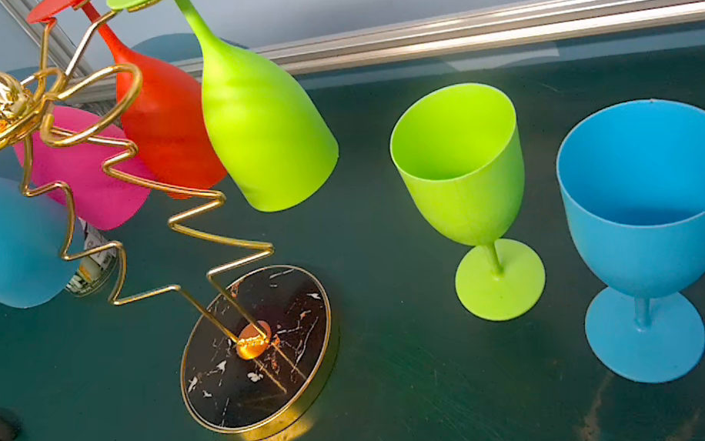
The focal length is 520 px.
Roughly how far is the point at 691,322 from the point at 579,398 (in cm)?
9.0

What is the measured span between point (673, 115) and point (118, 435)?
515 millimetres

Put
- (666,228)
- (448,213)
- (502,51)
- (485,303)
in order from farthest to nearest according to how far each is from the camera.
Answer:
(502,51) → (485,303) → (448,213) → (666,228)

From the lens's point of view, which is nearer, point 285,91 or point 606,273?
point 606,273

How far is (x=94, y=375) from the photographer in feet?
1.856

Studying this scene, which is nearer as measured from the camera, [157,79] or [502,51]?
[157,79]

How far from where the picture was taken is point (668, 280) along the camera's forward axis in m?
0.274

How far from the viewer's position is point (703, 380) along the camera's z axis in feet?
1.128

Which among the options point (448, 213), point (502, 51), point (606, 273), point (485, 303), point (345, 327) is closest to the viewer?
point (606, 273)

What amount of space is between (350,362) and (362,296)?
6.1 cm

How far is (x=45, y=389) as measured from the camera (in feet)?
1.918

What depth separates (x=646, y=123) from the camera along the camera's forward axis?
0.295 metres

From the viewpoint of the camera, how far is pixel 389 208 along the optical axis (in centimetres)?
54.1

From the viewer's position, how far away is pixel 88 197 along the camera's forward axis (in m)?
0.369

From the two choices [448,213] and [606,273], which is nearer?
[606,273]

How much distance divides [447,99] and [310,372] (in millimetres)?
235

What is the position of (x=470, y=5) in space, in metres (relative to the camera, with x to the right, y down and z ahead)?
(0.134, -0.231, 0.575)

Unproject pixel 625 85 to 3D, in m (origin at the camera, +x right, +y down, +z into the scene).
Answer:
(0.273, -0.129, 0.515)

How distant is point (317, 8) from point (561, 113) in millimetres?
321

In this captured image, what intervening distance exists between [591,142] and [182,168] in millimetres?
304

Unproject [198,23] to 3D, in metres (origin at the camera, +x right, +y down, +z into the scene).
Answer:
(-0.097, -0.118, 0.320)

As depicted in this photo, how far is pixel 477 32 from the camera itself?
0.552m

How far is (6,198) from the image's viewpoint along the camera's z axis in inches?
13.33
